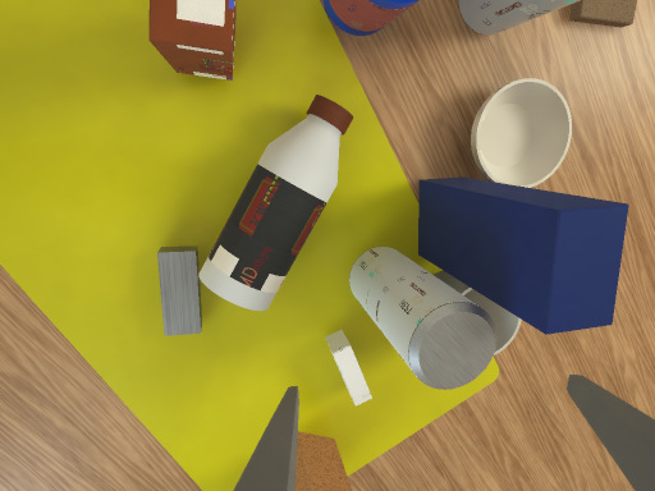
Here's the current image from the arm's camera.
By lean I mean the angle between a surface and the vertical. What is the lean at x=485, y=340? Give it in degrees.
90

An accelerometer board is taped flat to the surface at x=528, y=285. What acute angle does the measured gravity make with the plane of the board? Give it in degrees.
0

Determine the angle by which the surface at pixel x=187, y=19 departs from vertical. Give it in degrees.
90

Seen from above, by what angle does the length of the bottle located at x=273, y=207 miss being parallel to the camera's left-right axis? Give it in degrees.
60

